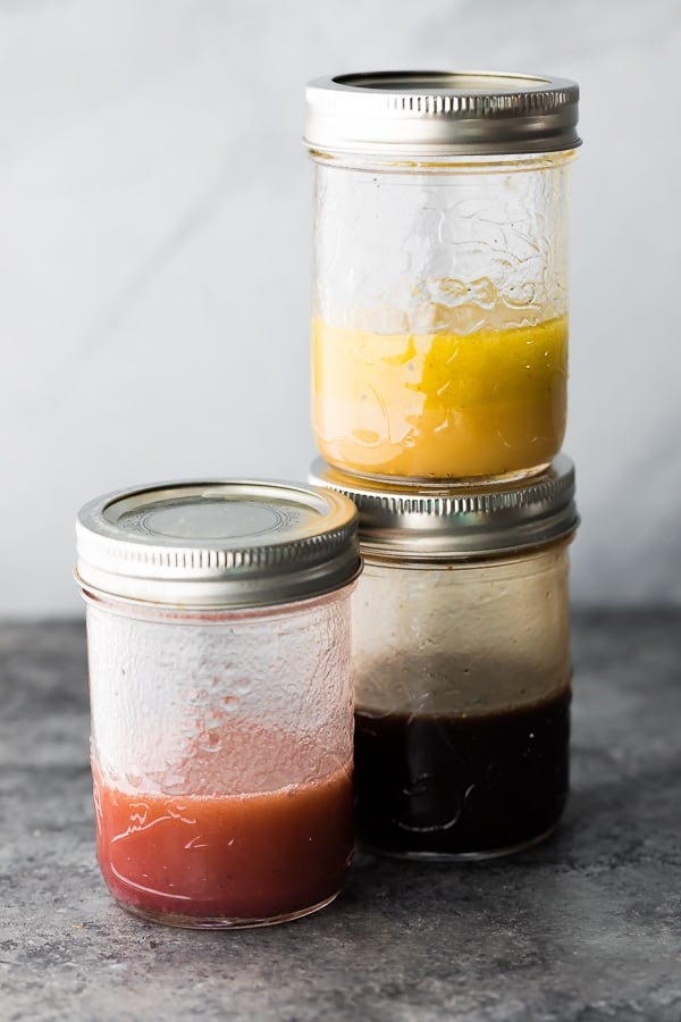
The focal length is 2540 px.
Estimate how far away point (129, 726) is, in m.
0.635
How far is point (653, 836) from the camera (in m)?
0.702
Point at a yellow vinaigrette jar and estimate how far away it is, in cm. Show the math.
Pixel: (439, 273)
Edges: (436, 480), (443, 75)
Size in the image = sqrt((443 - 436)**2 + (480 - 75)**2) = 405 px
Physical size ~ 10.5 cm
Distance from the camera = focal length * physical size / size in the image = 2540 * 10.5 / 405 = 65.9 cm
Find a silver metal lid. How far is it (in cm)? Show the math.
Pixel: (217, 544)
Edges: (78, 546), (355, 542)
Size in the image = sqrt((355 - 78)**2 + (546 - 542)**2) = 277 px
Physical size ~ 6.9 cm
Distance from the camera = focal length * physical size / size in the image = 2540 * 6.9 / 277 = 63.3 cm
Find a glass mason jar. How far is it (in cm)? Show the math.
Pixel: (220, 696)
Edges: (213, 485), (227, 924)
Size in the image = sqrt((227 - 213)**2 + (924 - 485)**2) = 439 px
Physical size ~ 11.0 cm
Distance from the camera = focal length * physical size / size in the image = 2540 * 11.0 / 439 = 63.6 cm
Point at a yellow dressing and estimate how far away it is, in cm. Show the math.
Pixel: (439, 400)
Edges: (312, 402), (564, 398)
Size in the image = sqrt((564 - 312)**2 + (402 - 398)**2) = 252 px
Physical size ~ 6.6 cm
Distance from the camera = focal length * physical size / size in the image = 2540 * 6.6 / 252 = 66.5 cm
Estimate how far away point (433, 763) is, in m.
0.675
